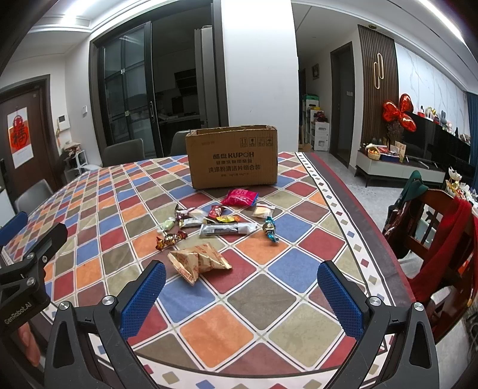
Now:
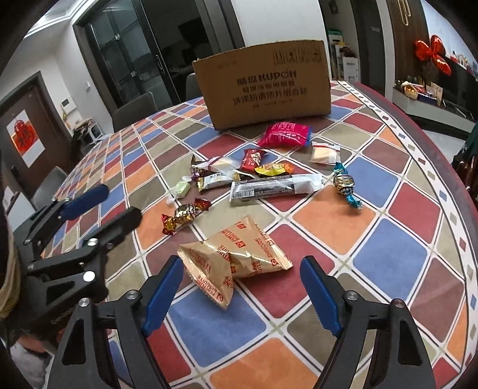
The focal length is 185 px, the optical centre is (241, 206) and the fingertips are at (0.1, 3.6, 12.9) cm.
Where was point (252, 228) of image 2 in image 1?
[211, 248]
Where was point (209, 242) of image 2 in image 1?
[187, 250]
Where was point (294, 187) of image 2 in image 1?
[238, 229]
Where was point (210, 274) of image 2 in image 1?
[186, 265]
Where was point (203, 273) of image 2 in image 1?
[182, 265]
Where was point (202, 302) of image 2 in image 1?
[179, 285]
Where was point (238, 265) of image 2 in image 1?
[202, 261]
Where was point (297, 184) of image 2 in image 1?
[239, 228]
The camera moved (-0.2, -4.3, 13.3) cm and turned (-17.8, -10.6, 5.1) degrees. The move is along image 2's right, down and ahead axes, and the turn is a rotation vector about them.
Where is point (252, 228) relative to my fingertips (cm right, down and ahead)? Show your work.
In image 1: (211, 248)
Lens distortion: small
With the camera's turn undone = (211, 248) rotated by (17.8, 10.6, -5.1) degrees = (247, 190)
Disparity in y = 190 - 228 = -38 px
Pixels from centre = 190 - 206 = -16 px
Depth = (focal length * move down - pixels from centre * move ahead) / disparity = (185 * (-4.3) - (-16) * 13.3) / (-38) = (-795.5 - (-212.8)) / (-38) = -582.7 / (-38) = 15.3 cm
Right of the camera = (x - centre x) * depth / focal length = (252 - 241) * 15.3 / 185 = 0.9 cm
Down from the camera = (y - centre y) * depth / focal length = (228 - 206) * 15.3 / 185 = 1.8 cm
From the fingertips = (right, down, depth) - fingertips = (0.9, 1.8, 15.3) - (0.1, 3.6, 12.9) = (0.8, -1.8, 2.4) cm
Between the fingers? no
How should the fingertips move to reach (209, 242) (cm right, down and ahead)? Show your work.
In image 1: (187, 250)
Lens distortion: small
With the camera's turn undone = (187, 250) rotated by (17.8, 10.6, -5.1) degrees = (225, 194)
Disparity in y = 194 - 242 = -48 px
Pixels from centre = 194 - 206 = -12 px
Depth = (focal length * move down - pixels from centre * move ahead) / disparity = (185 * (-4.3) - (-12) * 13.3) / (-48) = (-795.5 - (-159.6)) / (-48) = -635.9 / (-48) = 13.2 cm
Right of the camera: about -2.4 cm
Down from the camera: about 2.7 cm
From the fingertips = (right, down, depth) - fingertips = (-2.4, 2.7, 13.2) - (0.1, 3.6, 12.9) = (-2.5, -0.9, 0.3) cm
Between the fingers? maybe
